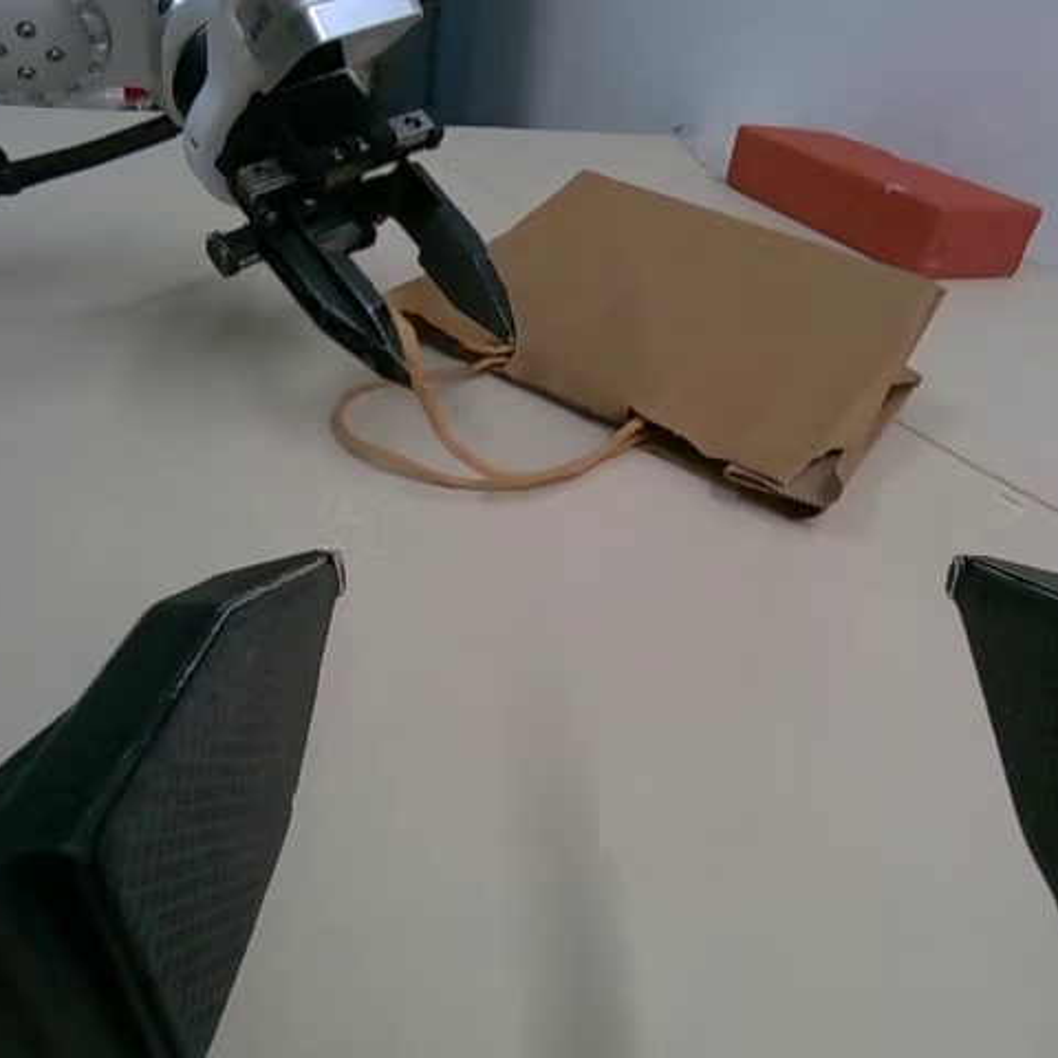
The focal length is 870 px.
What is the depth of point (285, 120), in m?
0.272
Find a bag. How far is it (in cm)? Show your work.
Pixel: (743, 351)
Endpoints: (395, 292), (873, 439)
Size in the image = √((873 − 395)² + (439 − 292)²) = 500 px
True size ≈ 19.6 cm
Depth = focal length × true size / size in the image = 870 × 19.6 / 500 = 34.1 cm
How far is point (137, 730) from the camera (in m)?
0.060
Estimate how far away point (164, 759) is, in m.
0.061
